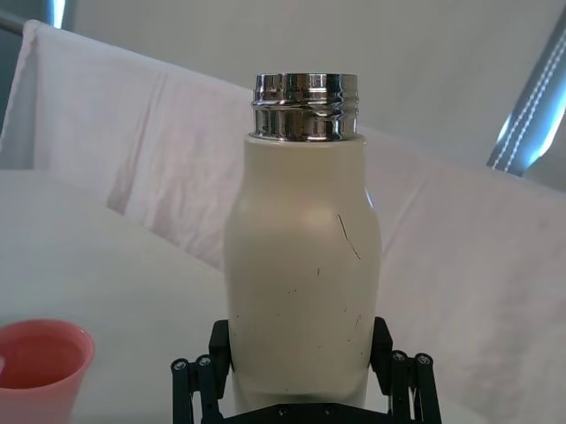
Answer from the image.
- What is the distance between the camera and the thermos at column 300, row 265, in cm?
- 12.5 cm.
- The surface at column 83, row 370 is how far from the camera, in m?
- 0.224 m.
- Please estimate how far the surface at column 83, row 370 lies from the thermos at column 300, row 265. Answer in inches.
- 7.4 in.
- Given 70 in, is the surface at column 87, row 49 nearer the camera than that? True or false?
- True.
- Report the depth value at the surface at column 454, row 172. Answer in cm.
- 50.0 cm.
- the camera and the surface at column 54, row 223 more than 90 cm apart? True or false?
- False.
